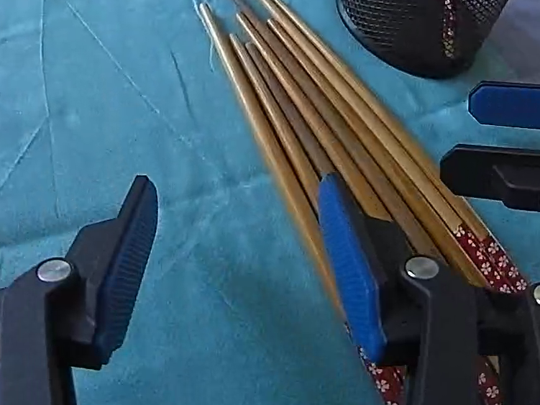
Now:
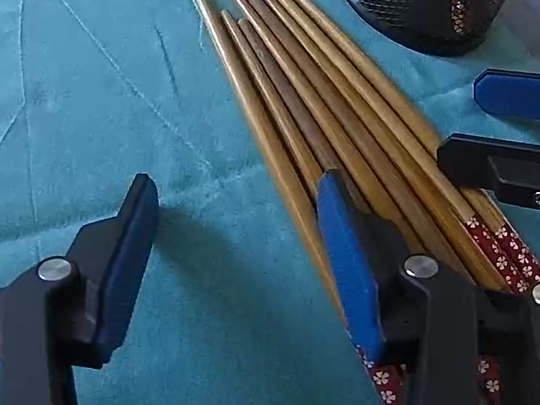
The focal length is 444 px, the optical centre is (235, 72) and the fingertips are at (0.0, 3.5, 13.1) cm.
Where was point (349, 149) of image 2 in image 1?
[347, 164]
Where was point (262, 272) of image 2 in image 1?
[268, 274]
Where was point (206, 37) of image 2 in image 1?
[216, 59]
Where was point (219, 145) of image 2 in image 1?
[229, 158]
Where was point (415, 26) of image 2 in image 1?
[409, 50]
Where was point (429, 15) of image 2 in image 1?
[422, 40]
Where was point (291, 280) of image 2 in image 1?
[294, 283]
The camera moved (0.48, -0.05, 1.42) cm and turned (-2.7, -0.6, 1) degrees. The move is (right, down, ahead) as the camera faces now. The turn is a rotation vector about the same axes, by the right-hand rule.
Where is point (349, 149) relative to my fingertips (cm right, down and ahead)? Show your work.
In image 1: (347, 164)
Lens distortion: small
Corrected for the turn = (347, 164) rotated by (2.7, 0.6, -1) degrees = (352, 141)
Disparity in y = 141 - 149 = -8 px, too small to triangulate
Estimated depth ≈ 13.9 cm
Right of the camera ≈ 3.7 cm
Down from the camera ≈ 2.5 cm
Offset = (right, down, depth) - fingertips = (3.7, 2.5, 13.9) - (0.0, 3.5, 13.1) = (3.7, -1.0, 0.8) cm
Between the fingers? maybe
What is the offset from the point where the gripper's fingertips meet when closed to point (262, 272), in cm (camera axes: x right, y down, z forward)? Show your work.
In image 1: (268, 274)
Lens distortion: noticeable, but triangulation still works here
Corrected for the turn = (268, 274) rotated by (2.7, 0.6, -1) degrees = (275, 249)
Disparity in y = 249 - 272 = -23 px
Pixels from centre = 249 - 72 = 177 px
Depth = (focal length · move down - pixels from centre · move ahead) / disparity = (444 · (-0.05) - 177 · 1.42) / (-23) = (-22.2 - 251.34) / (-23) = -273.54 / (-23) = 11.9 cm
Right of the camera ≈ 0.8 cm
Down from the camera ≈ 5.8 cm
Offset = (right, down, depth) - fingertips = (0.8, 5.8, 11.9) - (0.0, 3.5, 13.1) = (0.8, 2.3, -1.2) cm
Between the fingers? no
